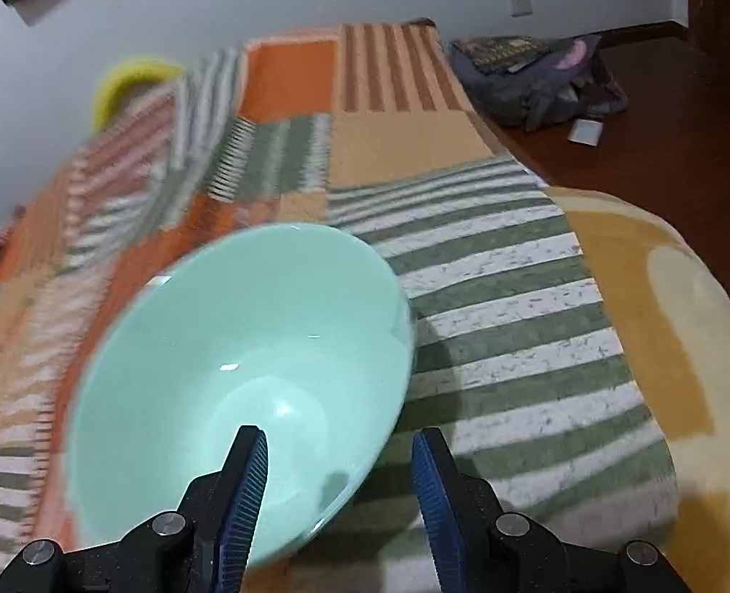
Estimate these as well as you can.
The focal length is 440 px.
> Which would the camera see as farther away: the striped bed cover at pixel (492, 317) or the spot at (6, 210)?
The spot at (6, 210) is the more distant one.
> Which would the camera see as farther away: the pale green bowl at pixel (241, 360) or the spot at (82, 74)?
The spot at (82, 74) is the more distant one.
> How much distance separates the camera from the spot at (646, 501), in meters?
It's 0.121 meters away.
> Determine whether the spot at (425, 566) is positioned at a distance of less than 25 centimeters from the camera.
Yes.
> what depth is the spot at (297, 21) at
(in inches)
Around 46.0 inches.
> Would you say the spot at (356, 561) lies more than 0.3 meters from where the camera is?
No.
